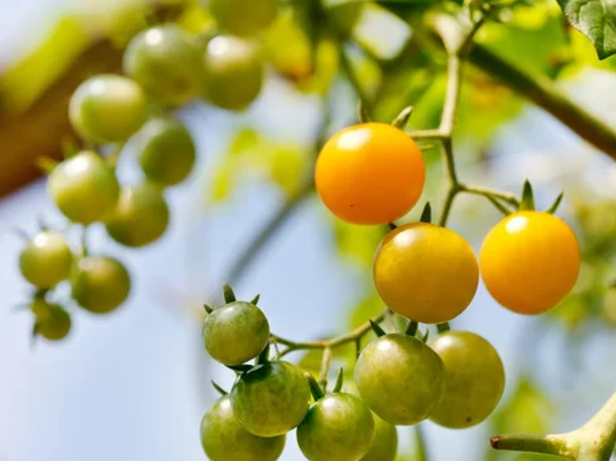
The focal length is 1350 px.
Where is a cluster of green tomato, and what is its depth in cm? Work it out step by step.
Pixel: (337, 414)
Edges: (206, 411), (502, 389)
Size in the image = sqrt((502 - 206)^2 + (411 - 389)^2) = 297 px
Physical size: about 6.6 cm
Distance = focal length * physical size / size in the image = 1350 * 6.6 / 297 = 30.0 cm
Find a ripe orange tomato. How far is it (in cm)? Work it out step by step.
Pixel: (371, 174)
Edges: (316, 182), (425, 166)
Size in the image = sqrt((425 - 316)^2 + (182 - 166)^2) = 110 px
Physical size: about 2.5 cm
Distance = focal length * physical size / size in the image = 1350 * 2.5 / 110 = 30.7 cm
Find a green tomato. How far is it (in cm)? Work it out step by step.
Pixel: (467, 380)
Edges: (467, 427), (468, 332)
Size in the image = sqrt((468 - 467)^2 + (427 - 332)^2) = 95 px
Physical size: about 2.3 cm
Distance = focal length * physical size / size in the image = 1350 * 2.3 / 95 = 32.7 cm
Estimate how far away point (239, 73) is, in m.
0.413
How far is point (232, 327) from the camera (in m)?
0.289
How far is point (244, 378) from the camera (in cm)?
29.9
